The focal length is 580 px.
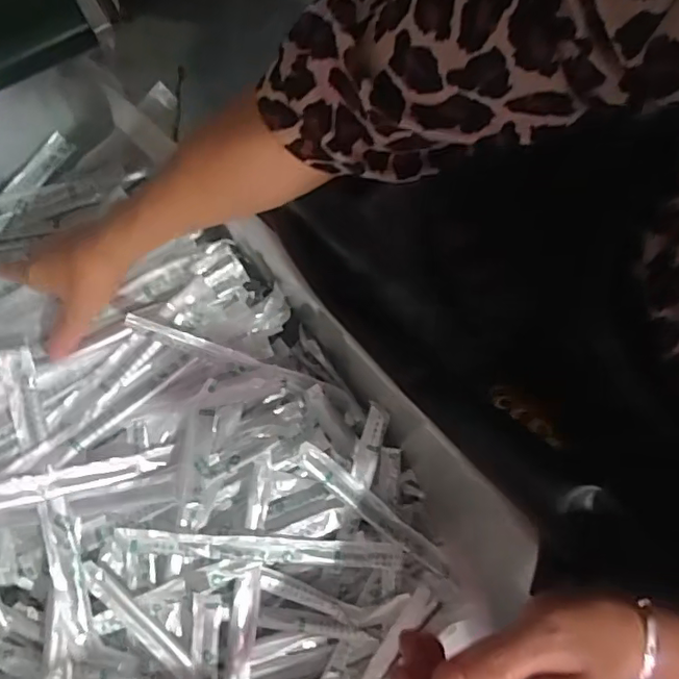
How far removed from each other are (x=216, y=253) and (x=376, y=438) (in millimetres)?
246

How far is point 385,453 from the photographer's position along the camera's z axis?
24.98 inches

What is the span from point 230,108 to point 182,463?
2.388 ft

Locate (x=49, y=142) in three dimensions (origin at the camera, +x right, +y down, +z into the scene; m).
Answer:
(-0.302, -0.205, 0.607)

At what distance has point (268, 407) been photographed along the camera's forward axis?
60.7 cm

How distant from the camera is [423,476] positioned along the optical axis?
64.3 cm

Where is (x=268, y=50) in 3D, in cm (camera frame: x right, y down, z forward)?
(-12.9, -51.8, 105.9)

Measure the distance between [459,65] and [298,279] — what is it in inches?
8.82

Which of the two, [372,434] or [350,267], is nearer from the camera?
[350,267]

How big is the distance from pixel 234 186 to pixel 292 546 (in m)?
0.350

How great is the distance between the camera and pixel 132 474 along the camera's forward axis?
55.1cm

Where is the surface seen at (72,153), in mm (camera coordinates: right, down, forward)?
(-280, -194, 611)

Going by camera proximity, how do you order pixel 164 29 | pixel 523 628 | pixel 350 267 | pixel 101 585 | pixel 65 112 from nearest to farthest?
1. pixel 523 628
2. pixel 350 267
3. pixel 101 585
4. pixel 65 112
5. pixel 164 29

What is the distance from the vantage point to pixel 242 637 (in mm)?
572

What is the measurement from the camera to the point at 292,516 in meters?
0.592

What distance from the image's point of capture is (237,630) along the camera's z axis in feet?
1.875

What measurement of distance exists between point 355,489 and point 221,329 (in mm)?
212

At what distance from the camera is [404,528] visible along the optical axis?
623mm

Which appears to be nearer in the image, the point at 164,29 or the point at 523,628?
the point at 523,628

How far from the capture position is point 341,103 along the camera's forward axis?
13.80 inches

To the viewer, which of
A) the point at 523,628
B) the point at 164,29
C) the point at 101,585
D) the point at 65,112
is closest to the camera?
the point at 523,628

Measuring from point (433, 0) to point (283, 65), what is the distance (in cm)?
11.3

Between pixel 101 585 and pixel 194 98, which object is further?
pixel 194 98
